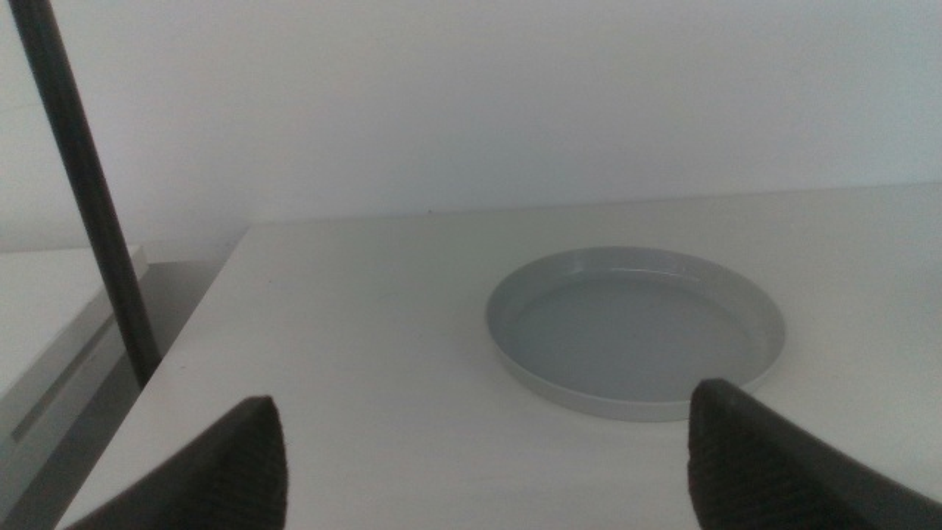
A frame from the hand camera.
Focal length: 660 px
Give the straight-line distance between the grey bowl seen at [636, 327] and the tool tip. (Unit: centimetres) Answer in a sentence. I'd put it at 34.5 cm.
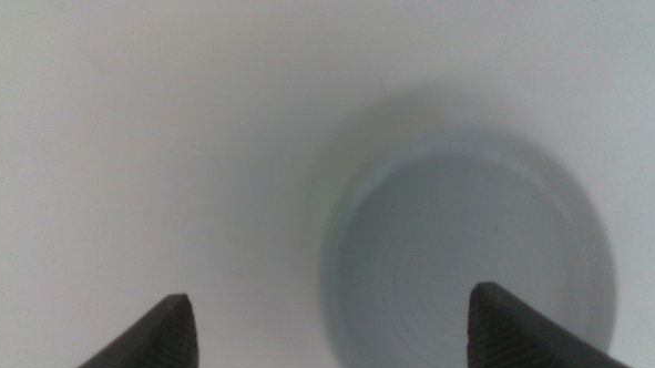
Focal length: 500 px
Give the straight-line distance between the bowl seen at [470, 244] and the tool tip. (Unit: centimetres) Answer in a sentence. I'd put it at 22.4 cm.
